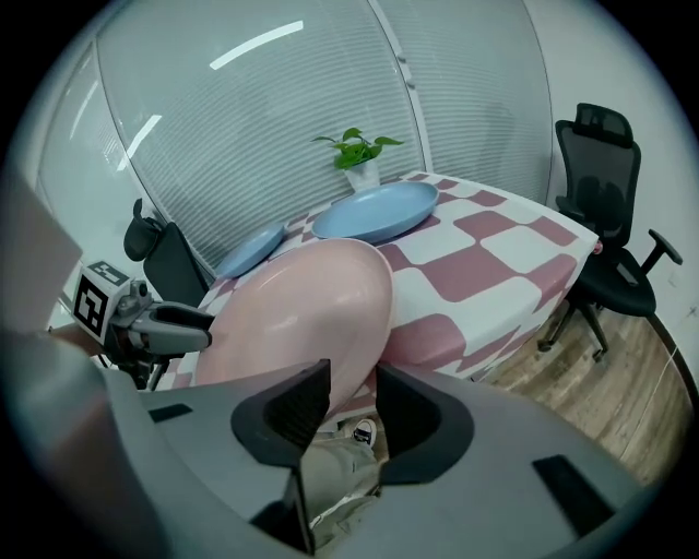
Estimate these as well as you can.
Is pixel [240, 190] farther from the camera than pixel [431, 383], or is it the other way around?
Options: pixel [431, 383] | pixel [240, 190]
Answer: pixel [240, 190]
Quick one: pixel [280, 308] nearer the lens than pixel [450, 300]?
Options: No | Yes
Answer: No
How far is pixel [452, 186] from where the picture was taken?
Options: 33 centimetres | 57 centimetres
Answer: 33 centimetres
